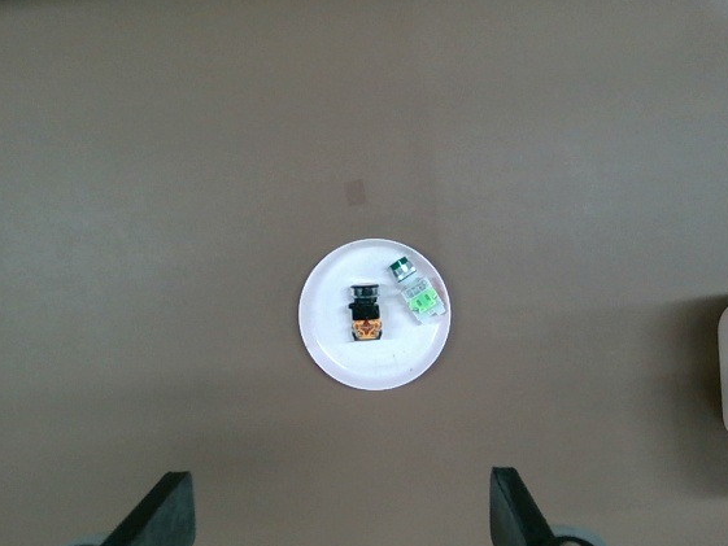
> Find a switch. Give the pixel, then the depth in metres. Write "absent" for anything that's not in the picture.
(369, 315), 0.602 m
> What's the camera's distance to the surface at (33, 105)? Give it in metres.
0.635
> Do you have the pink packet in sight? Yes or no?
No
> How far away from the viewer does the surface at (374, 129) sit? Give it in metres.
0.623
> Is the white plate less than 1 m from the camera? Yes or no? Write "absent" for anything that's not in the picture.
Yes
